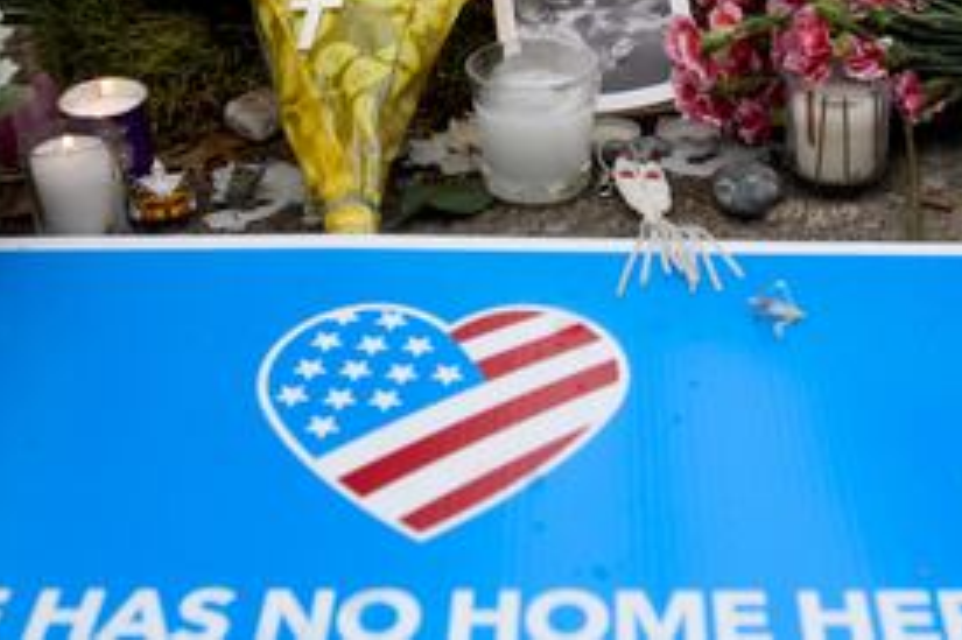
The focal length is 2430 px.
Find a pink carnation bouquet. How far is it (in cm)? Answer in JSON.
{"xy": [862, 1], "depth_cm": 140.1}
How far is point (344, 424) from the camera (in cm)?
119.4
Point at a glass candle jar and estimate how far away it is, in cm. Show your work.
Pixel: (536, 117)
Endpoints: (533, 204), (536, 36)
Span in pixels = sqrt((536 - 533)^2 + (204 - 36)^2) = 168 px
True span ≈ 9.6 cm
Depth = focal length * true span / span in pixels = 2430 * 9.6 / 168 = 138.9 cm
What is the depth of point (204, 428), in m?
1.196
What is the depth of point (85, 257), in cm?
132.4
